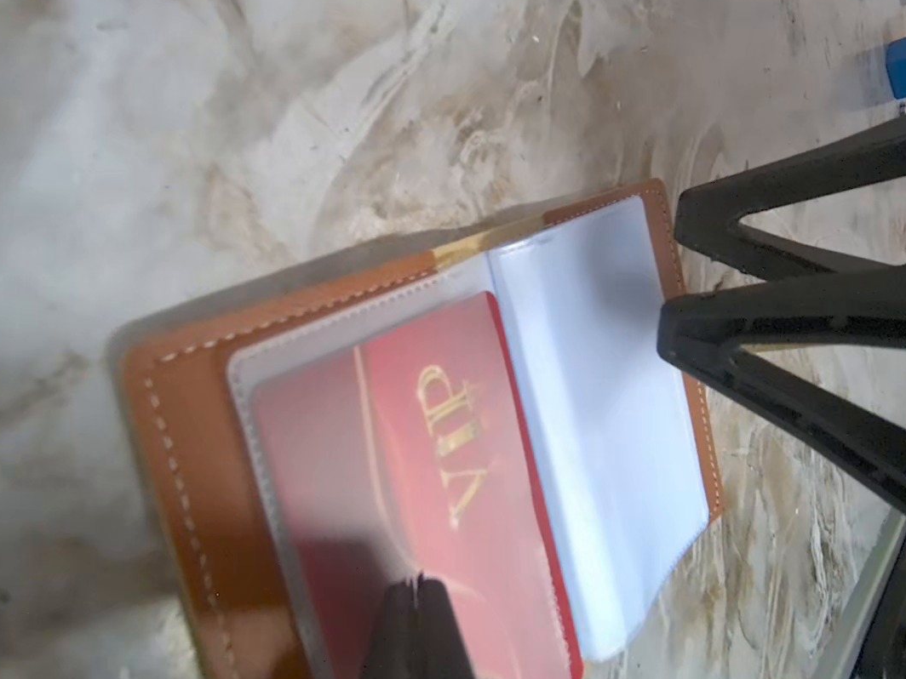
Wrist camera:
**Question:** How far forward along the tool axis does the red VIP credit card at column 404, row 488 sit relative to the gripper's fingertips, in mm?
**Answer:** The red VIP credit card at column 404, row 488 is 15 millimeters ahead.

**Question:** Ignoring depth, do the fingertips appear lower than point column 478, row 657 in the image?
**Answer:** No.

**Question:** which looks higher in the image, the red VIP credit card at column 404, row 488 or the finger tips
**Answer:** In the image, the red VIP credit card at column 404, row 488 appears higher than the finger tips.

